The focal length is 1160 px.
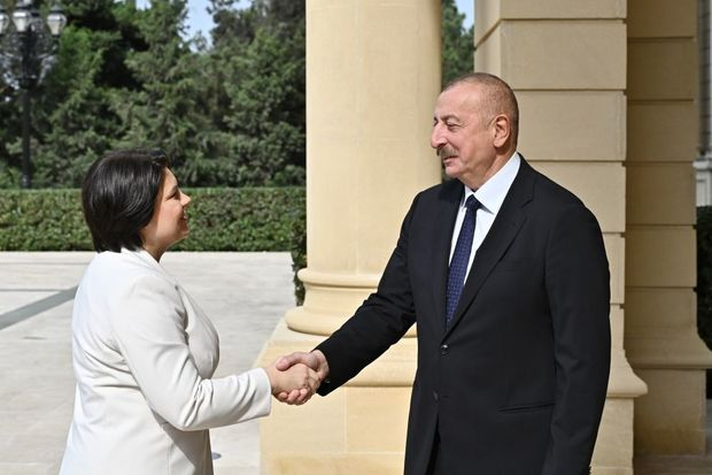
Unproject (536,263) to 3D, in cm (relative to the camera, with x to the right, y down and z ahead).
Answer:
(47, 7, 304)

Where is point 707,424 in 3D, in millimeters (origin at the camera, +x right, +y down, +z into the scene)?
(2349, 1249, 7758)

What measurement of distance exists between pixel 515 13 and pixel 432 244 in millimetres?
3001

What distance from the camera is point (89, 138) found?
37906 mm

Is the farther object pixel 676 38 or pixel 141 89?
pixel 141 89

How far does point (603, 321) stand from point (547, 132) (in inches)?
123

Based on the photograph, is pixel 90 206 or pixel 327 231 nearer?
pixel 90 206

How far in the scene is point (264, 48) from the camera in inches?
1494

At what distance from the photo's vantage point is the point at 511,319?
10.0 feet

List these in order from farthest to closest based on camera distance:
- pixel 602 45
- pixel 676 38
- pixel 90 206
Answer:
pixel 676 38, pixel 602 45, pixel 90 206

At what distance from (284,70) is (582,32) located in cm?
3227

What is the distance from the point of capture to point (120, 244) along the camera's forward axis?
2941 mm

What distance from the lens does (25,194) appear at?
86.0 feet

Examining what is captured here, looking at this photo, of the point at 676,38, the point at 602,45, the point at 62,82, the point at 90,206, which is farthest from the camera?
the point at 62,82

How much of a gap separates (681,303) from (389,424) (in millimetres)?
2244

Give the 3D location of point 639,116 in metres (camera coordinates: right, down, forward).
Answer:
(1.74, -0.74, 7.12)

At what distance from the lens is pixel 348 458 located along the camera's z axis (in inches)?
238

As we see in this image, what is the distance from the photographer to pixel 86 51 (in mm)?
38781

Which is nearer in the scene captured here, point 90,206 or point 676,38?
point 90,206

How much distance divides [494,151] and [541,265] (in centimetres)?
35

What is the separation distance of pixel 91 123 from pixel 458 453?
120 ft

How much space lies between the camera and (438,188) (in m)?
3.46

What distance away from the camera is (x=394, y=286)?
142 inches
